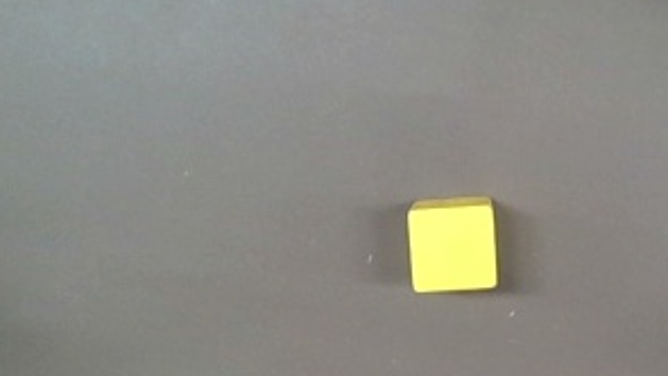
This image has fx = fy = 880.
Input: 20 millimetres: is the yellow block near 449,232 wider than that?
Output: Yes.
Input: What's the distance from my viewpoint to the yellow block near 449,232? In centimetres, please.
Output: 50.7 centimetres.
